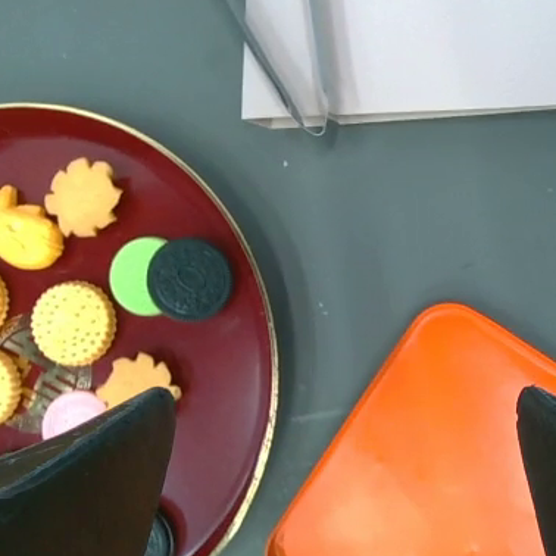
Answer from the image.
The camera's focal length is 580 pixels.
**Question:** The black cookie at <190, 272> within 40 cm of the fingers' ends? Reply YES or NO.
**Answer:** YES

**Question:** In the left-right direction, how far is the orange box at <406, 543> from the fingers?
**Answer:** 3.0 cm to the right

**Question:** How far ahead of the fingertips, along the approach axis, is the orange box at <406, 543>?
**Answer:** 2.9 cm

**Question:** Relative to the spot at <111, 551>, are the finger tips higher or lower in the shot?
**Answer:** higher

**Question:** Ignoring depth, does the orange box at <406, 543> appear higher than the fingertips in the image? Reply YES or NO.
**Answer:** NO

